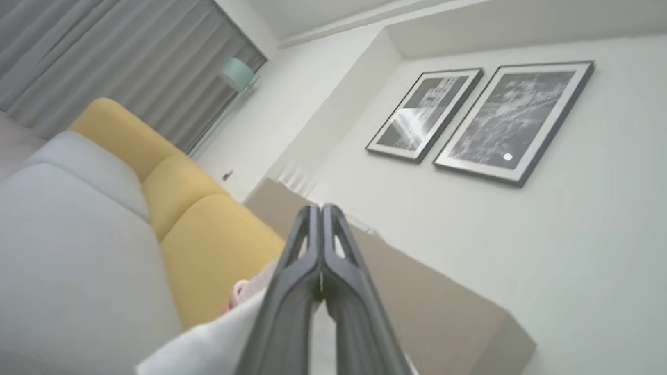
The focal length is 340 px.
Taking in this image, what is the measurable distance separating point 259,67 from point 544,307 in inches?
143.33

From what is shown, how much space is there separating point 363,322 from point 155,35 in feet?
12.719

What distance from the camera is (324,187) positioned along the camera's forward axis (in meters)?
2.058

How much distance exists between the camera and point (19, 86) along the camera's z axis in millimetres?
2682

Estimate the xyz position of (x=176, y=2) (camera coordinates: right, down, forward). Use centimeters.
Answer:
(-154.3, -183.0, 323.7)

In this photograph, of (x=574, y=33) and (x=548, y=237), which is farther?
(x=574, y=33)

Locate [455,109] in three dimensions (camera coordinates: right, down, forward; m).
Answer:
(0.599, -0.385, 1.695)

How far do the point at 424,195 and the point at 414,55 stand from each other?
3.958 ft

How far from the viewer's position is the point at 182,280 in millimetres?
1156

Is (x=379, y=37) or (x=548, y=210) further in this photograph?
(x=379, y=37)

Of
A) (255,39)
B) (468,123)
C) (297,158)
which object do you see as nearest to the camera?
(468,123)

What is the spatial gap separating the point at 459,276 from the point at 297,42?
297.2 centimetres

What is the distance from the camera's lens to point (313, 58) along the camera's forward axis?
2811 mm

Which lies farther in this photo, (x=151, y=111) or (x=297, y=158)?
(x=151, y=111)

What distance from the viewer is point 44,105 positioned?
9.238 ft

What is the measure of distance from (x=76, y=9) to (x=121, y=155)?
1.505 m

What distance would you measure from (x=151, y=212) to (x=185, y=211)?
0.412 metres

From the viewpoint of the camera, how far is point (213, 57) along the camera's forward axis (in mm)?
3550

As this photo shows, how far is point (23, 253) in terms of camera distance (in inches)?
24.88

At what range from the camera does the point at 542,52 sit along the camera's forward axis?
5.221ft

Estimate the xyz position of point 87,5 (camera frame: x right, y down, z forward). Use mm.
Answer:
(-2176, -1616, 2837)

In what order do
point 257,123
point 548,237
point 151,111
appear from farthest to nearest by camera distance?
point 151,111 > point 257,123 > point 548,237

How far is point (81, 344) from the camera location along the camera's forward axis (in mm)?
555
